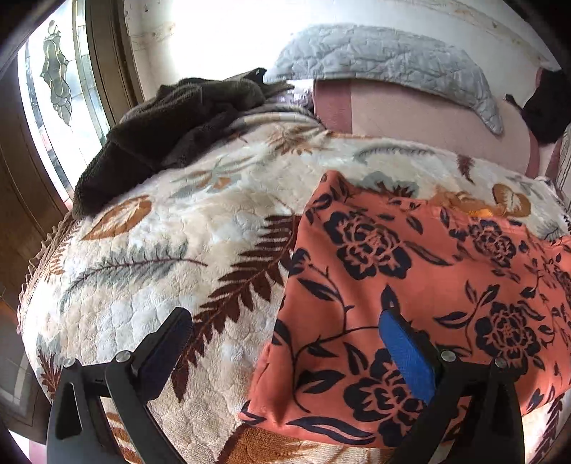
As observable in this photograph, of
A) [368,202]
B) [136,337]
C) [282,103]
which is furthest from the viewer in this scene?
[282,103]

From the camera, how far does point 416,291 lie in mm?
141

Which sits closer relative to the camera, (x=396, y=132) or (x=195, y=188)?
(x=195, y=188)

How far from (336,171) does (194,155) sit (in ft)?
1.068

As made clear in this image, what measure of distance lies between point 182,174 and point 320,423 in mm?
424

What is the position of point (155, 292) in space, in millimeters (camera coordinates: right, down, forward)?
(-127, 58, 183)

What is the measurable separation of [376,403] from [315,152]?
392 millimetres

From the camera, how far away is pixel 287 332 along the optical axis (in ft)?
0.412

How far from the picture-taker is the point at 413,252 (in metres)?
0.165

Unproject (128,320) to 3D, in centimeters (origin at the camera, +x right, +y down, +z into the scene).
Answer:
(-15.2, 8.3, 16.1)

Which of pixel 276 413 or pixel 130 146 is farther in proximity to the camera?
pixel 130 146

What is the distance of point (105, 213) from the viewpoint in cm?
31.8

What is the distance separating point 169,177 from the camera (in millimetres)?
383

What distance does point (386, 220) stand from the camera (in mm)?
208

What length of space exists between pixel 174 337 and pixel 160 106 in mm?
482

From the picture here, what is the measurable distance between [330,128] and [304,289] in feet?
1.696

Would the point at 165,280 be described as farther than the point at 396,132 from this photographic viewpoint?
No

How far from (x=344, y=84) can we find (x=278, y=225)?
18.12 inches

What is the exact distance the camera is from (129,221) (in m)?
0.287

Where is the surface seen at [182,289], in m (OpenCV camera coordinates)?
(-0.096, 0.053, 0.185)

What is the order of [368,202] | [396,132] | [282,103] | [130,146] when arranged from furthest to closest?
1. [282,103]
2. [396,132]
3. [130,146]
4. [368,202]

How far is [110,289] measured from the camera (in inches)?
7.50

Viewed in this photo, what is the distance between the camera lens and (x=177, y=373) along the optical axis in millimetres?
128
